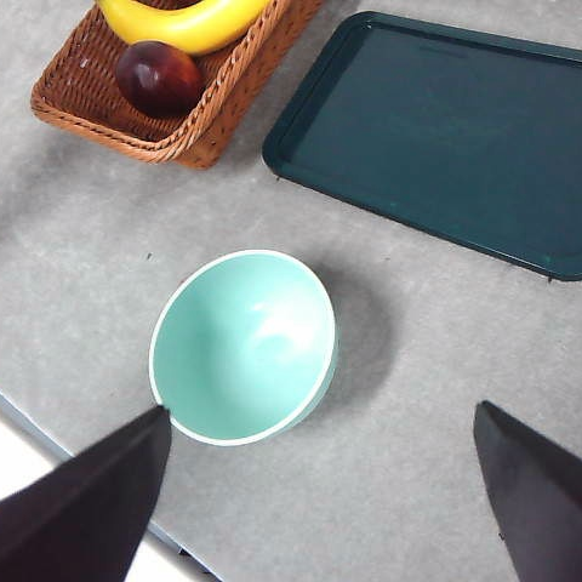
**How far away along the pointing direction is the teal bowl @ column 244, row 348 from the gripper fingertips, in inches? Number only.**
9

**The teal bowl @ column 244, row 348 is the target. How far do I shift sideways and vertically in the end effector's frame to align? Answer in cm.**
left: 5, down: 10

